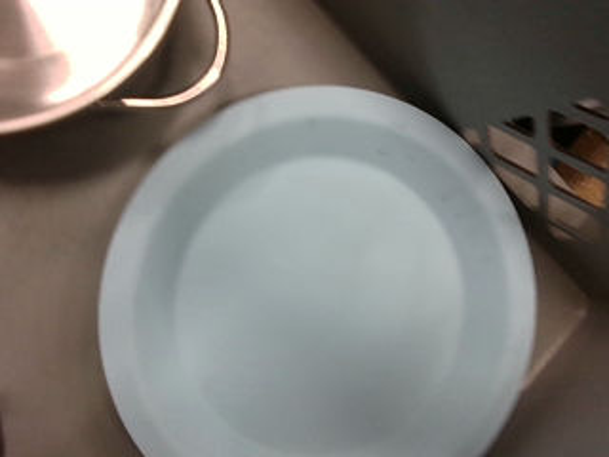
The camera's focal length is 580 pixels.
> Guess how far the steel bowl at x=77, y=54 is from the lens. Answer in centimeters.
approx. 20.3cm
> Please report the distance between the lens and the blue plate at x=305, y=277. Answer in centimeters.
approx. 22.5cm
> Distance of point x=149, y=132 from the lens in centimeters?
approx. 21.1cm
